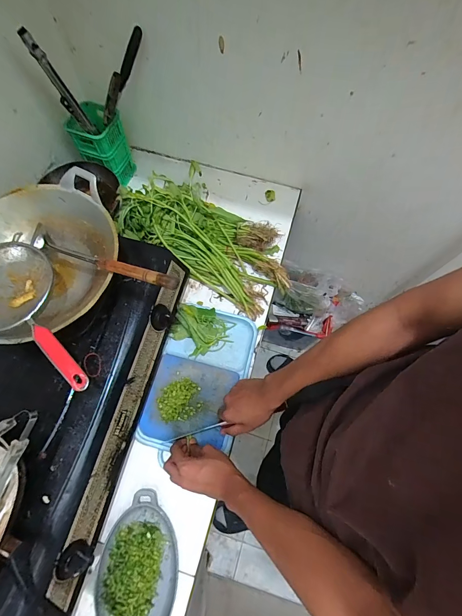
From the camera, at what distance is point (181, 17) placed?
22.74 inches

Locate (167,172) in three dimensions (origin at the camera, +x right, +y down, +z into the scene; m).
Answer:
(-0.190, -0.406, 0.948)

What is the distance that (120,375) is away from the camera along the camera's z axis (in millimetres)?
584

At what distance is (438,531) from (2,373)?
65.5 cm

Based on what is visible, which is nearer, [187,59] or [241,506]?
[241,506]

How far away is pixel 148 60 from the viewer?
0.694 m

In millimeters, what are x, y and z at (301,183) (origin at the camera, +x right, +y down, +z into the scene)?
(195, -343, 874)

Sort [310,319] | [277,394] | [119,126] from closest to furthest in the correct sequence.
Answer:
[277,394]
[119,126]
[310,319]

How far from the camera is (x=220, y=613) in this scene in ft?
3.154

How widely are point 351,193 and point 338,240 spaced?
7.16 inches

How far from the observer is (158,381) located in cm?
64.4

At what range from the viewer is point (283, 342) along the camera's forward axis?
5.023 ft

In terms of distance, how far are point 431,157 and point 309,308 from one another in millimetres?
619

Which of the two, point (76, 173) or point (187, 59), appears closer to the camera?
point (76, 173)

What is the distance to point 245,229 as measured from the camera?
0.780 metres

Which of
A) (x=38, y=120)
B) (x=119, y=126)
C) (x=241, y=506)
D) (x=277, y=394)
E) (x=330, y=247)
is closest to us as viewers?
(x=241, y=506)

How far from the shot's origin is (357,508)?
32.1 cm

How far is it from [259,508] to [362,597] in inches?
6.52

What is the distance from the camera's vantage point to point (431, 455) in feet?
0.955

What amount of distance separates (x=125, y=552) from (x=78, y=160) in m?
0.873

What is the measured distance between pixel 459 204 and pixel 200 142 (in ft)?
2.220

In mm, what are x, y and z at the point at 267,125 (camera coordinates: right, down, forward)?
(84, -422, 733)

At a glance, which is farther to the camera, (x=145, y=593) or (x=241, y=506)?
(x=145, y=593)
